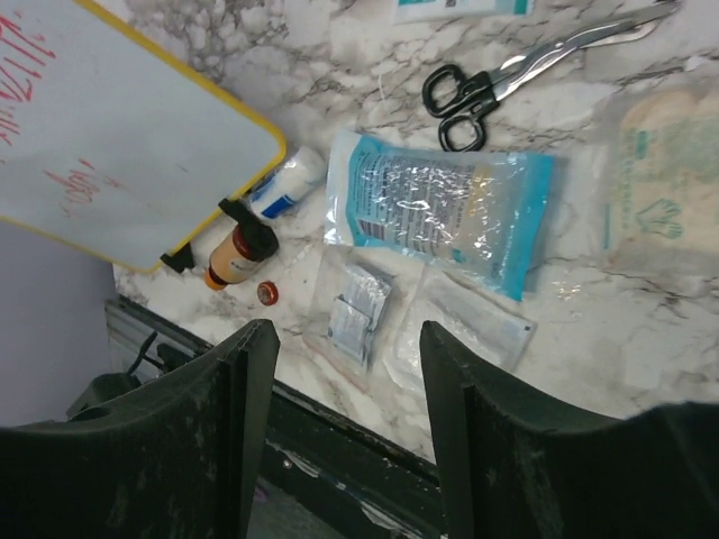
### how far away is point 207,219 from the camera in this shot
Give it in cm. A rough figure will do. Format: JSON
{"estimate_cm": 47}

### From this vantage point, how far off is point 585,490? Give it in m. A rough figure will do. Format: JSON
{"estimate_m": 0.04}

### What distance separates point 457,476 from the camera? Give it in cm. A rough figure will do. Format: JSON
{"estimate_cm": 9}

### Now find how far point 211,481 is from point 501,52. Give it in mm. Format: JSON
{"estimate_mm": 283}

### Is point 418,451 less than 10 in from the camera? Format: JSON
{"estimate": false}

